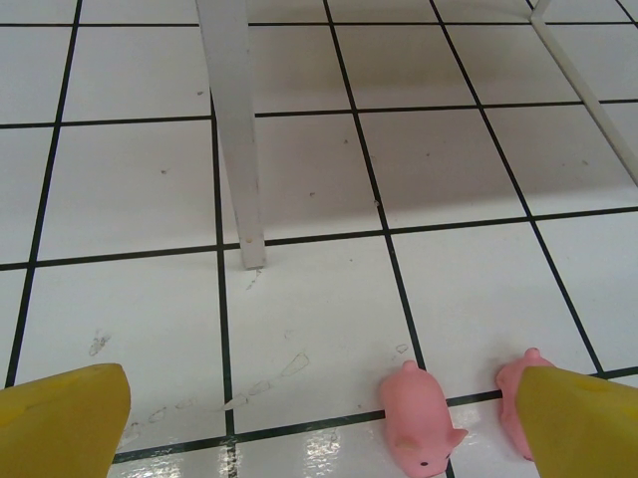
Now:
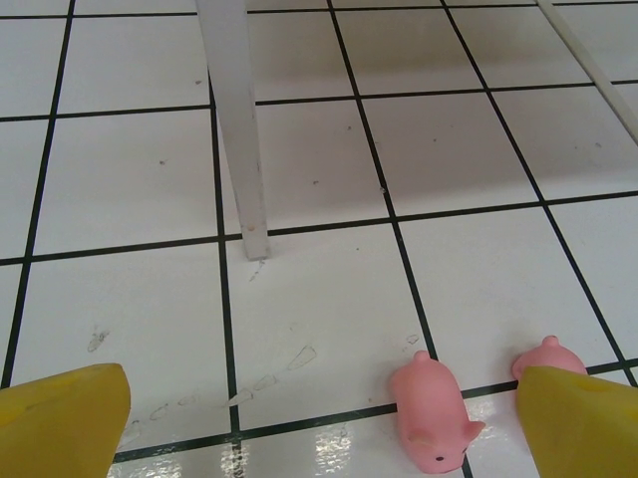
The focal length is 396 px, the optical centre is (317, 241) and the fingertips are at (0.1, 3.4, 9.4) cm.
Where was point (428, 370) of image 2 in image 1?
[415, 379]
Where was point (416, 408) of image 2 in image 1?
[403, 415]
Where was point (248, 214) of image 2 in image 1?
[246, 225]
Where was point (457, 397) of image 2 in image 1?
[442, 405]
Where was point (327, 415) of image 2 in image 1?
[318, 420]
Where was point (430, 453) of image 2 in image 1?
[415, 458]
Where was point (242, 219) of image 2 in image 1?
[240, 230]
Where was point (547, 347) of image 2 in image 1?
[529, 358]
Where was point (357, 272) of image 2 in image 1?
[350, 282]
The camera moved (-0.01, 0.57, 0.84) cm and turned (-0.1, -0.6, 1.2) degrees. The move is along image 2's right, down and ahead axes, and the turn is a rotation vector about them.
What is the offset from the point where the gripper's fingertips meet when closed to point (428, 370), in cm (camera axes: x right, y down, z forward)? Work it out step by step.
Match in image 1: (415, 379)
Lens distortion: small
Corrected for the turn = (415, 379) rotated by (0.1, 0.6, -1.2) degrees = (422, 376)
Parallax in x = 422 − 428 = -6 px, too small to triangulate
Depth by eye ≈ 17.1 cm
Right of the camera = (x − centre x) × depth / focal length = (428 − 317) × 17.1 / 396 = 4.8 cm
Down from the camera = (y − centre y) × depth / focal length = (370 − 241) × 17.1 / 396 = 5.6 cm
From the fingertips = (right, down, depth) − fingertips = (4.8, 5.6, 17.1) − (0.1, 3.4, 9.4) = (4.7, 2.2, 7.7) cm
Is that point where the fingertips would close? no
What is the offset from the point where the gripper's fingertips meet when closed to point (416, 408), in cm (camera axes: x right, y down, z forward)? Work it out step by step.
Match in image 1: (403, 415)
Lens distortion: small
Corrected for the turn = (403, 415) rotated by (0.1, 0.6, -1.2) degrees = (411, 413)
Parallax in x = 411 − 416 = -5 px, too small to triangulate
Depth by eye ≈ 16.4 cm
Right of the camera = (x − centre x) × depth / focal length = (416 − 317) × 16.4 / 396 = 4.1 cm
Down from the camera = (y − centre y) × depth / focal length = (408 − 241) × 16.4 / 396 = 6.9 cm
From the fingertips = (right, down, depth) − fingertips = (4.1, 6.9, 16.4) − (0.1, 3.4, 9.4) = (4.0, 3.5, 7.0) cm
Is that point where the fingertips would close? no
